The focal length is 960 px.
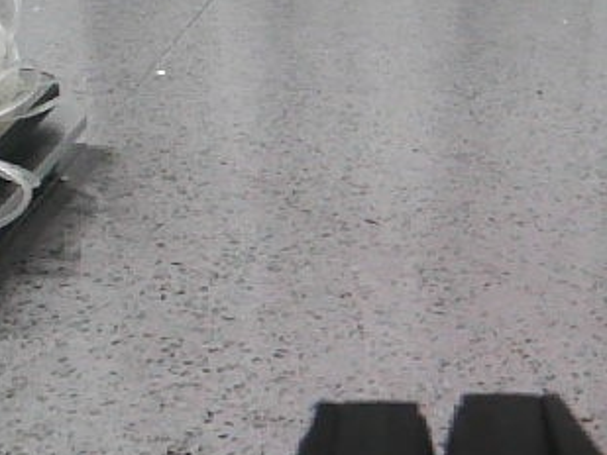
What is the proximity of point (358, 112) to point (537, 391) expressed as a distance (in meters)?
0.223

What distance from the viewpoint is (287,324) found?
297 millimetres

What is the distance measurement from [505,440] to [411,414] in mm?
11

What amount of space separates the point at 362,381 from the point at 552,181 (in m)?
0.157

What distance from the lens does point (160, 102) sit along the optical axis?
1.547 ft

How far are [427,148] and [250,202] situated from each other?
0.091 metres

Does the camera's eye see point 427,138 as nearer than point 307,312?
No

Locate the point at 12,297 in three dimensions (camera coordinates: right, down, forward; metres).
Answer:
(-0.089, 0.021, 0.315)

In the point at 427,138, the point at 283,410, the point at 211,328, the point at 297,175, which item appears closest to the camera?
the point at 283,410

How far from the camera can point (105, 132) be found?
0.438m

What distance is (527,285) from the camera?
12.32 inches

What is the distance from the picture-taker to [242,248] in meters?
0.340

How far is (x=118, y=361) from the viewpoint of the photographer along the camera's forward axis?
0.282 metres

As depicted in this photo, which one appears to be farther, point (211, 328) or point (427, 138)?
point (427, 138)

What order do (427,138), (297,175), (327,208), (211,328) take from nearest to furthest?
(211,328)
(327,208)
(297,175)
(427,138)

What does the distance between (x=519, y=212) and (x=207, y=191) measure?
12.1cm

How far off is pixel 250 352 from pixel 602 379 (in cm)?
10.1

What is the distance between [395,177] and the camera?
392mm

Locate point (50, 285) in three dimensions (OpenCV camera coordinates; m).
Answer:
(-0.080, 0.018, 0.322)

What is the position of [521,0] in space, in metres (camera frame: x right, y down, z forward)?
(0.149, -0.156, 0.649)

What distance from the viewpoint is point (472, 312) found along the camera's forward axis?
0.982ft

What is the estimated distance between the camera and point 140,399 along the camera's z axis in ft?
0.875

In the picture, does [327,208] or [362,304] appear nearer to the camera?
[362,304]
